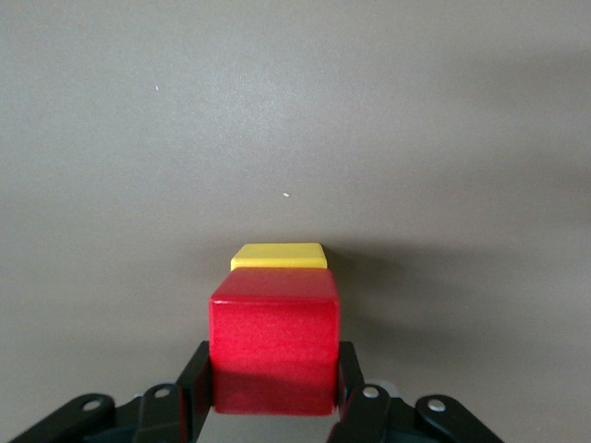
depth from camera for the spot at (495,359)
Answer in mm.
233

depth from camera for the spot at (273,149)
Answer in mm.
217

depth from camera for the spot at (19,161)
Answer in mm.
221

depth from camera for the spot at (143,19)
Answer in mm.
209

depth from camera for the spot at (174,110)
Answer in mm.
216

